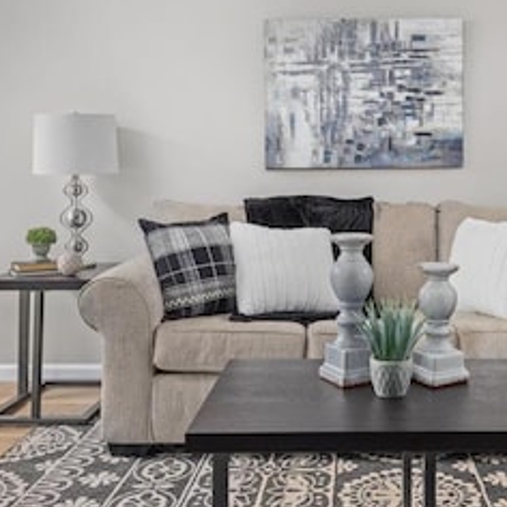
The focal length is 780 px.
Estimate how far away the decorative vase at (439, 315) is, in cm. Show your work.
Opposite edges: (435, 262), (441, 387)
Physical size: about 34.2 cm
Size in the image = sqrt((441 - 435)^2 + (387 - 262)^2) = 125 px
Depth = focal length * physical size / size in the image = 780 * 34.2 / 125 = 213.4 cm
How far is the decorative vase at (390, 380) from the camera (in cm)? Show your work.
Opposite edges: (369, 376), (412, 376)
Physical size: about 11.1 cm
Size in the image = 412 - 369 = 43 px
Depth = focal length * physical size / size in the image = 780 * 11.1 / 43 = 201.3 cm
